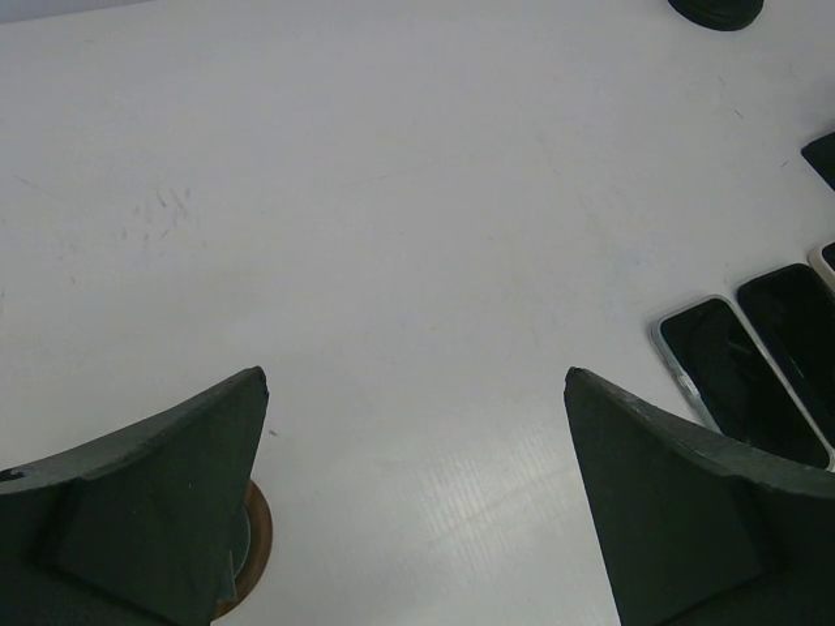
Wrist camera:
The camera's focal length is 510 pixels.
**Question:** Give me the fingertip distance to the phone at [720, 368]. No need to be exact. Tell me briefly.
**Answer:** 33 cm, roughly.

